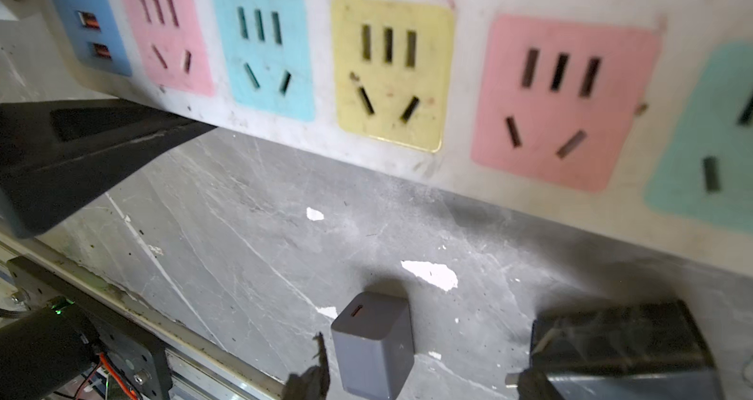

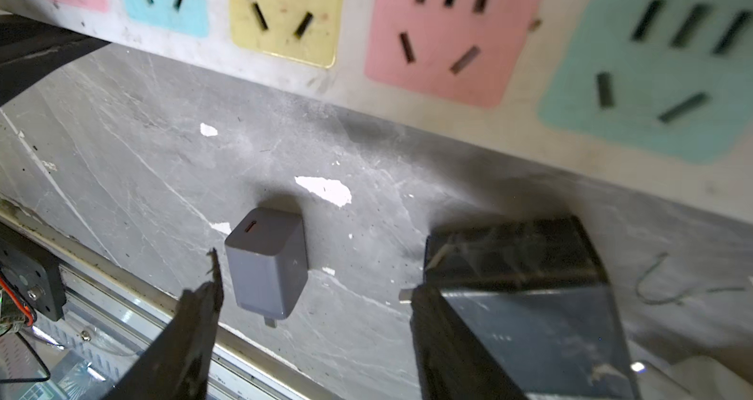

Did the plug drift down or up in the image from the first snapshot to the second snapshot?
up
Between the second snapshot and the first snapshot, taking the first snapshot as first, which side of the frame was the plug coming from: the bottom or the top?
the bottom
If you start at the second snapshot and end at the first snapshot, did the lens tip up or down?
up
